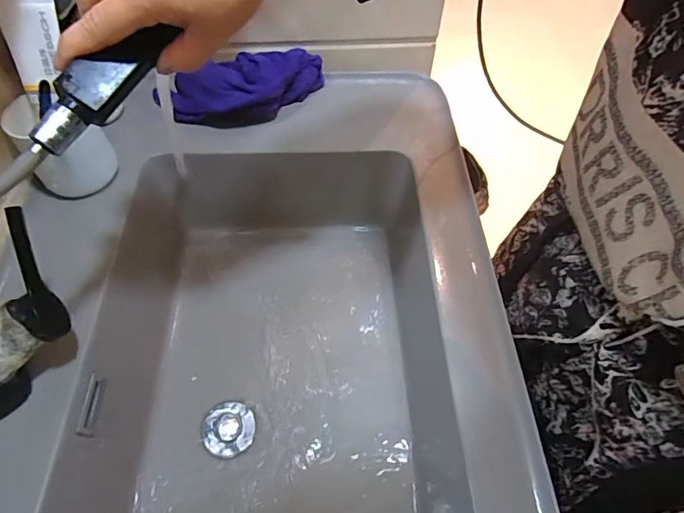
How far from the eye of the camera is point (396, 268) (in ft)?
2.03

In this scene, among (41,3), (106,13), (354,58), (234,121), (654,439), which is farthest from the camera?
(354,58)

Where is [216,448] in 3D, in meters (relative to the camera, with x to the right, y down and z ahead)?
(-0.136, 0.208, 0.487)

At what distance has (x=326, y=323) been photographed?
0.58m

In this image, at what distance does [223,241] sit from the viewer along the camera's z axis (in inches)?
25.54

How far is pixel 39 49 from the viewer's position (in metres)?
0.44

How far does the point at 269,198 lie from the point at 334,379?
0.26 metres

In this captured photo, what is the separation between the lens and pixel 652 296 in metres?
0.23

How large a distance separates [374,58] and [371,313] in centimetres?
37.2

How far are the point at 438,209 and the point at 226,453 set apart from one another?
0.36 m

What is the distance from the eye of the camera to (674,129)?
0.22 m

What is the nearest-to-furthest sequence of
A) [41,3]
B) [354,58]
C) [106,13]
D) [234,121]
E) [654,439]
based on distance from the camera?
1. [106,13]
2. [654,439]
3. [41,3]
4. [234,121]
5. [354,58]

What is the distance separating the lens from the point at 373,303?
595mm

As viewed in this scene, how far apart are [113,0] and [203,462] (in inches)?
16.79

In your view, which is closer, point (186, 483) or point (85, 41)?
point (85, 41)

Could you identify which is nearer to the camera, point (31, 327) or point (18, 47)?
point (31, 327)

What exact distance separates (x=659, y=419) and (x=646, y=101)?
0.740ft

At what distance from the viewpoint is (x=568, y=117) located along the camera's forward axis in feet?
3.03

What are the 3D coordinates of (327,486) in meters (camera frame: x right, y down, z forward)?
(-0.015, 0.240, 0.471)

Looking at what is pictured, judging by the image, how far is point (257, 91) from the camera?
560mm

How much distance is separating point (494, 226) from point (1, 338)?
1.17 meters

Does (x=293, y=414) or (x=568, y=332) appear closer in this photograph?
(x=568, y=332)

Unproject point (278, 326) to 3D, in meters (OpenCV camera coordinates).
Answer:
(-0.081, 0.089, 0.576)
